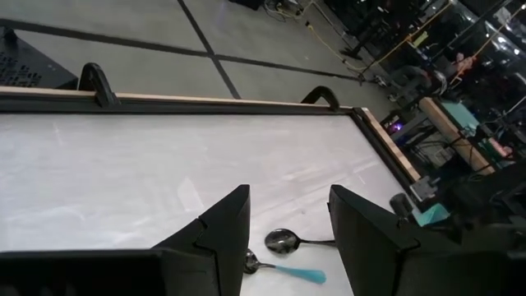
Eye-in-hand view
What direction, left or right, puts the gripper in line with the teal-handled spoon seen at (315, 275)?
A) right B) left
Answer: A
How far forward must the end effector still travel before its fingertips draw level with the black spoon seen at (282, 239)?
A) 79.5 cm B) 43.3 cm C) 23.5 cm
Answer: C
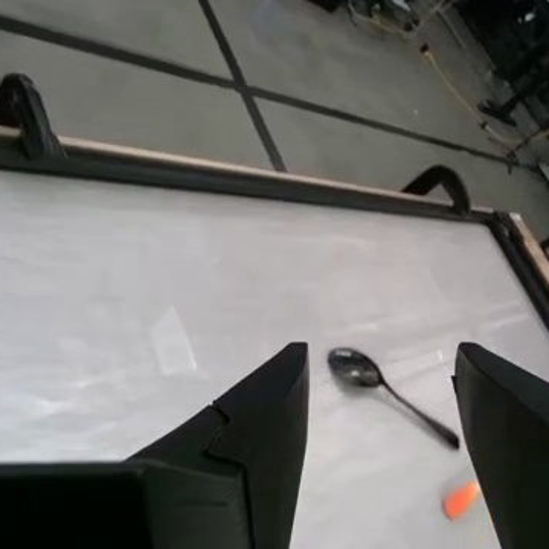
How far forward must the end effector still travel before its fingertips draw level with the black spoon?
A) 19.6 cm B) 30.8 cm
Answer: B
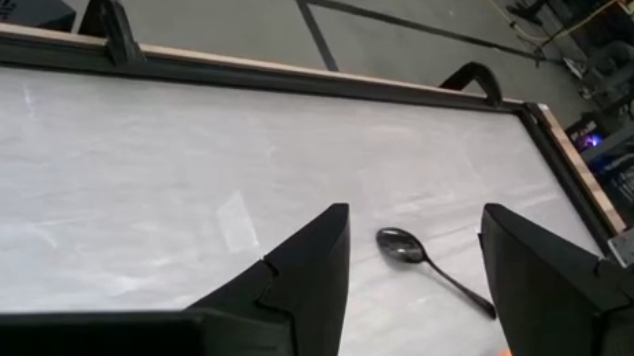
How far forward must the end effector still travel before its fingertips draw level with the black spoon?
A) 30.1 cm B) 45.8 cm C) 19.8 cm D) 13.0 cm
Answer: A
